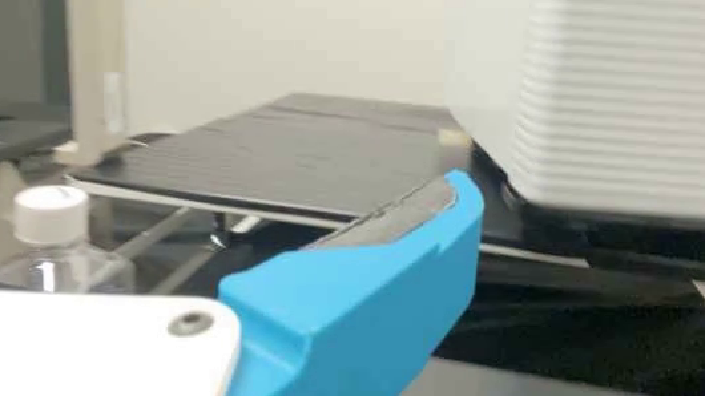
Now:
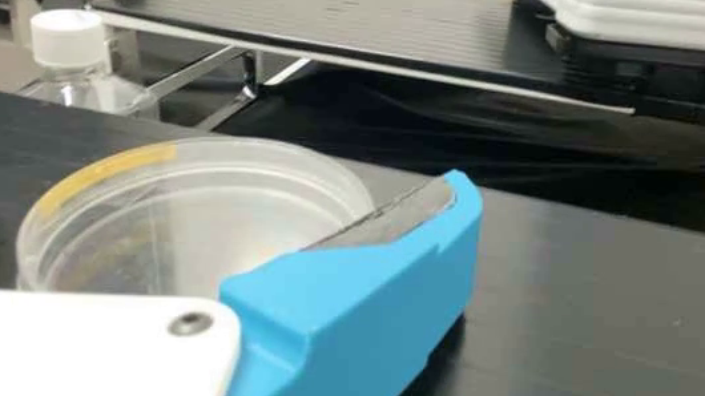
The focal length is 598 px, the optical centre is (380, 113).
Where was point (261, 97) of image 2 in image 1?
[230, 246]
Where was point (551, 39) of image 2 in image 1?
[505, 197]
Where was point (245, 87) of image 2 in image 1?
[214, 235]
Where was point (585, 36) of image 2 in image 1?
[536, 204]
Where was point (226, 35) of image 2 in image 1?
[203, 200]
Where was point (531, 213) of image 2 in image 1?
[500, 389]
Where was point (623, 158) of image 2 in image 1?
[588, 295]
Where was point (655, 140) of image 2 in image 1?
[616, 274]
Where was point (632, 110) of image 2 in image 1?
[586, 264]
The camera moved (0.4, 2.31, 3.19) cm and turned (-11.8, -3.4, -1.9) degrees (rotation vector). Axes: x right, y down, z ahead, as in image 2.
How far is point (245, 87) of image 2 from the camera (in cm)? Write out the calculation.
Match in image 1: (214, 235)
Lens distortion: small
Corrected for the turn = (214, 235) rotated by (11.8, 3.4, 1.9) degrees = (253, 105)
Parallax in y = 105 - 87 = 18 px
Pixels from centre = 105 - 113 = -8 px
Depth = (focal length · move down - pixels from centre · move ahead) / parallax = (598 · 2.31 - (-8) · 3.19) / 18 = (1381.38 - (-25.52)) / 18 = 1406.9 / 18 = 78.2 cm
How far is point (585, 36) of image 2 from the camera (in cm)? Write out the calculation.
Match in image 1: (536, 204)
Lens distortion: small
Corrected for the turn = (536, 204) rotated by (11.8, 3.4, 1.9) degrees = (572, 86)
Parallax in y = 86 - 36 = 50 px
Pixels from centre = 86 - 113 = -27 px
Depth = (focal length · move down - pixels from centre · move ahead) / parallax = (598 · 2.31 - (-27) · 3.19) / 50 = (1381.38 - (-86.13)) / 50 = 1467.51 / 50 = 29.4 cm
